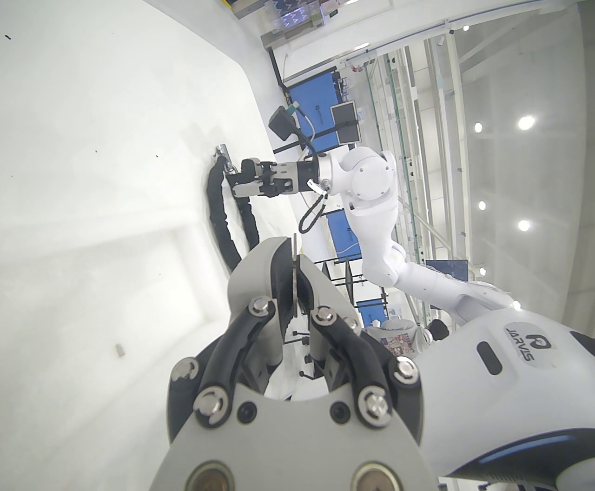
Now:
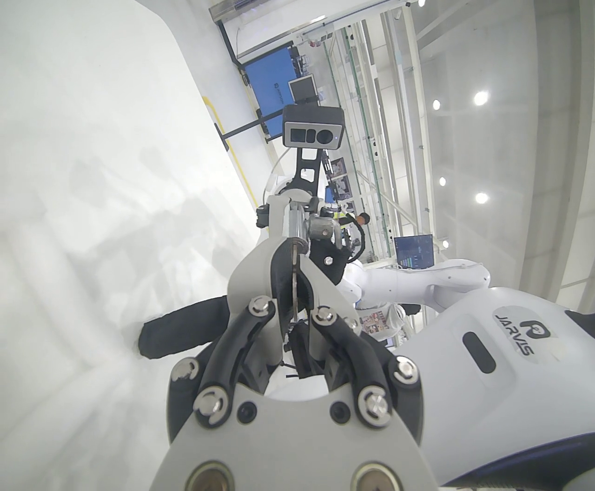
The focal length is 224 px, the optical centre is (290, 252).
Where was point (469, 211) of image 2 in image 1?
[510, 238]
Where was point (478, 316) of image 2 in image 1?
[492, 328]
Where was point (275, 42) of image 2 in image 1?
[320, 67]
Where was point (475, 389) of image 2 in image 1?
[482, 387]
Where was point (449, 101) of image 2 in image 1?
[492, 124]
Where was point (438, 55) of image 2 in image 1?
[481, 79]
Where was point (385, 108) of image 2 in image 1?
[424, 129]
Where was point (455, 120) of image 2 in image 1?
[498, 144]
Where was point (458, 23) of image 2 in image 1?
[502, 49]
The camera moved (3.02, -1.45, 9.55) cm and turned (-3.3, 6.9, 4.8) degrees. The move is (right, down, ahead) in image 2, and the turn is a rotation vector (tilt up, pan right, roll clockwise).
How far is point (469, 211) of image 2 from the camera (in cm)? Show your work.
Same point in image 1: (510, 238)
Lens distortion: too large to triangulate
Depth by eye ≈ 374.6 cm
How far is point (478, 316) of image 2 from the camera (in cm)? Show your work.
Same point in image 1: (492, 328)
Lens distortion: too large to triangulate
Depth by eye ≈ 34.4 cm
